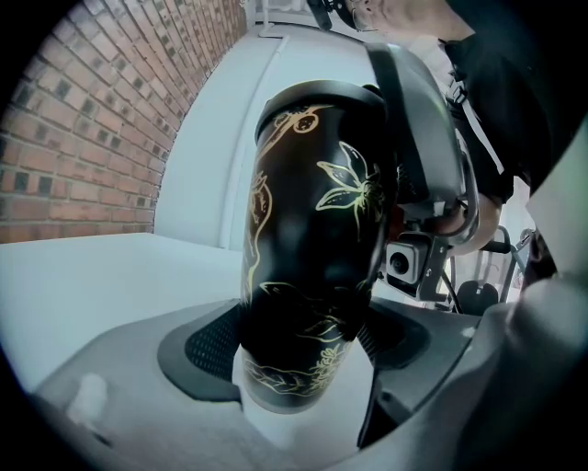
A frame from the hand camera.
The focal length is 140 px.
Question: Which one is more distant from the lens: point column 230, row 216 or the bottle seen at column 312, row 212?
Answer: Point column 230, row 216

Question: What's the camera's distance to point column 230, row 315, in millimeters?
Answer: About 85mm

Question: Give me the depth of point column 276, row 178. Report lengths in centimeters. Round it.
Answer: About 7cm

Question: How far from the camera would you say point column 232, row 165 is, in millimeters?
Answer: About 529mm

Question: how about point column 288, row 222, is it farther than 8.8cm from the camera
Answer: No

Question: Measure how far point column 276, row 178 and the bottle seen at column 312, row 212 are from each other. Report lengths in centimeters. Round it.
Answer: About 3cm

